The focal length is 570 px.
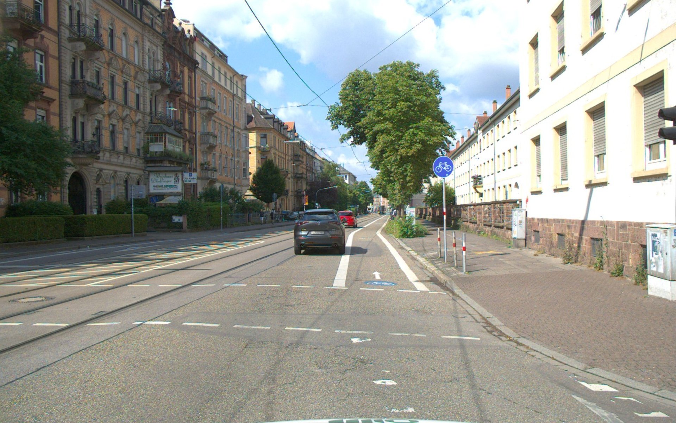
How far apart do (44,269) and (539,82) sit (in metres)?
15.4

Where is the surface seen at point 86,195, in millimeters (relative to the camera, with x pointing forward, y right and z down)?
(40705, -18420, -869)

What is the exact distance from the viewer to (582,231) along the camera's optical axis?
13.8 m

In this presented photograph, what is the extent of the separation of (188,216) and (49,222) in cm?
1565

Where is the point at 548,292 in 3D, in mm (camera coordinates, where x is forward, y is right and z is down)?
(10015, 3607, 1411)

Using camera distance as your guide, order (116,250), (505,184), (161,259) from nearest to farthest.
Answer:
(161,259)
(116,250)
(505,184)

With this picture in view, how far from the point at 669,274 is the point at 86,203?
39.6 m

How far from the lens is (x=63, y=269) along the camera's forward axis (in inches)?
632

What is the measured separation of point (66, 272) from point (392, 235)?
66.3 ft

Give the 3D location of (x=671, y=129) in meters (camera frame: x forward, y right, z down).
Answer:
(8.11, 4.68, -1.06)

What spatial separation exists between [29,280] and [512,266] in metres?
11.5

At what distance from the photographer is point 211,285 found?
38.1 feet

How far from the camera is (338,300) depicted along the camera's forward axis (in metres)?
9.62

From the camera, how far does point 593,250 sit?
1306cm

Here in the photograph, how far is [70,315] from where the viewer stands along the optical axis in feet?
27.7

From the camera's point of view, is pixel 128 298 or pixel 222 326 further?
pixel 128 298

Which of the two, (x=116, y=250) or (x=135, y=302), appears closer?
(x=135, y=302)

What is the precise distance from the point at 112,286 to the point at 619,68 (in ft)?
36.9

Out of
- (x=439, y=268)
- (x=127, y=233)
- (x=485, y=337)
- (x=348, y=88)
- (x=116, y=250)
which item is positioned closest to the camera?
(x=485, y=337)

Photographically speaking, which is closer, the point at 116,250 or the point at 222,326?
the point at 222,326

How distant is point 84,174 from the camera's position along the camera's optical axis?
39.9m

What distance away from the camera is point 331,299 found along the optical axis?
9.73 m

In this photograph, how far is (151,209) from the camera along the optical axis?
42.6m
